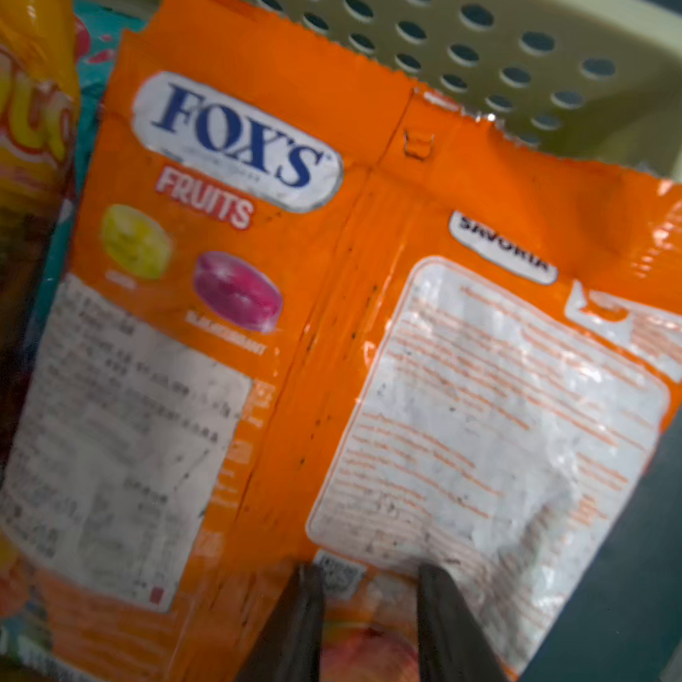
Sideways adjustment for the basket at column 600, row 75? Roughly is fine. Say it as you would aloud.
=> Right: five centimetres
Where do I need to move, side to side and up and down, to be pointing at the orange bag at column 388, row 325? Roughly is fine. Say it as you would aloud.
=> Right: zero centimetres, up: six centimetres
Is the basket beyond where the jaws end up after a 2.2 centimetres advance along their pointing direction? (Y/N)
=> Y
